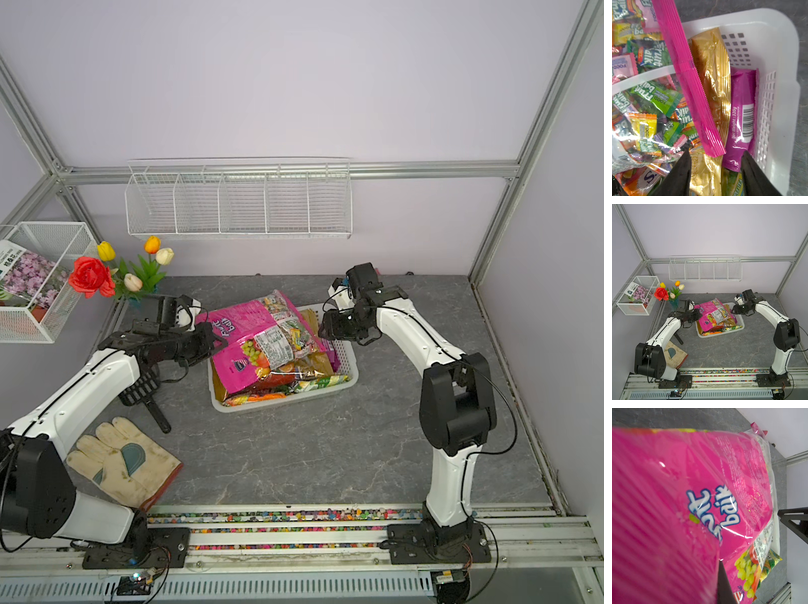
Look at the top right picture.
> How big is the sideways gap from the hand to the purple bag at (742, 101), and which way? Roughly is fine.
The left/right displacement of the purple bag at (742, 101) relative to the tool tip is 3 centimetres right.
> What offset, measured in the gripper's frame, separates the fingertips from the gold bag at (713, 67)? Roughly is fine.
The gripper-frame move from the fingertips to the gold bag at (713, 67) is 0 centimetres left, 6 centimetres up and 6 centimetres forward.
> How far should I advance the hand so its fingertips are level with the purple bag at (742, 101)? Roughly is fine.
Along the gripper's pointing direction, the purple bag at (742, 101) lies ahead of the fingertips by 6 centimetres.
